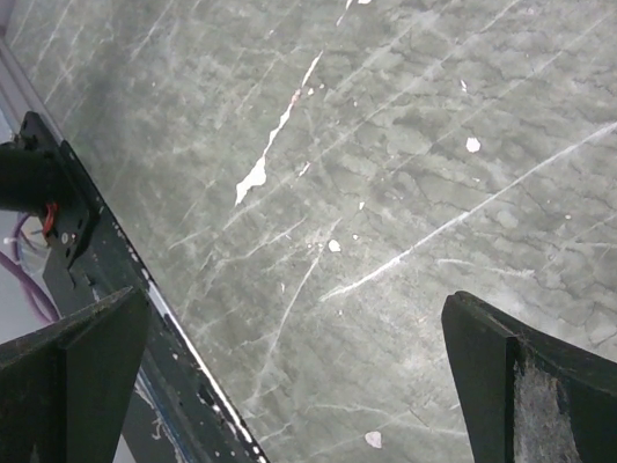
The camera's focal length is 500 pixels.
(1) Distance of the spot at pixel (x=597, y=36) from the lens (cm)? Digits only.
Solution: 20.8
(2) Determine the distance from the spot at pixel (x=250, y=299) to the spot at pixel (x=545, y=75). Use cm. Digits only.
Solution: 21.3
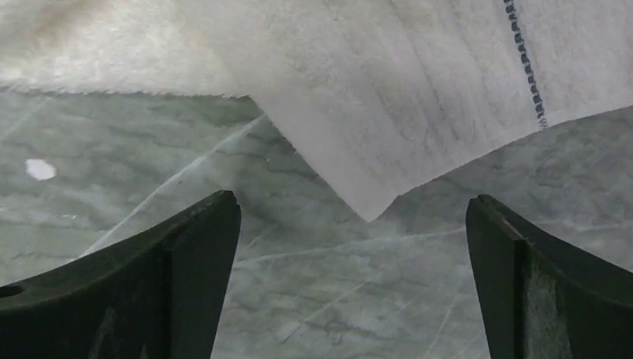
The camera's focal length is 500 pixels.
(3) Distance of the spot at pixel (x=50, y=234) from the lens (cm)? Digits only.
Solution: 16.1
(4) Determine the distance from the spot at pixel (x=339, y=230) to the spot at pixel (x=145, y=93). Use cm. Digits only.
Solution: 7.6
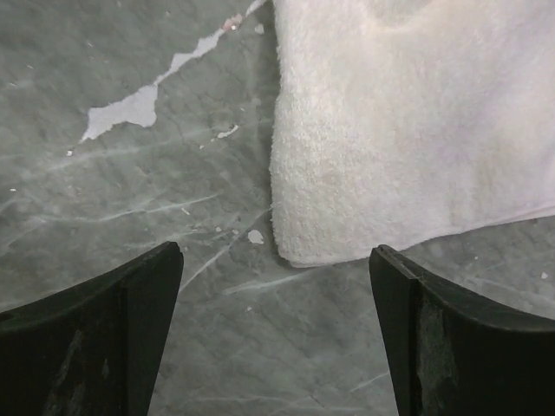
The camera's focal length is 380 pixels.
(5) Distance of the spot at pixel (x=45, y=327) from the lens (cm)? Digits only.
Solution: 6.9
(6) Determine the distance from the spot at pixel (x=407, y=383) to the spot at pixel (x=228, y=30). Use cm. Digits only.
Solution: 15.3
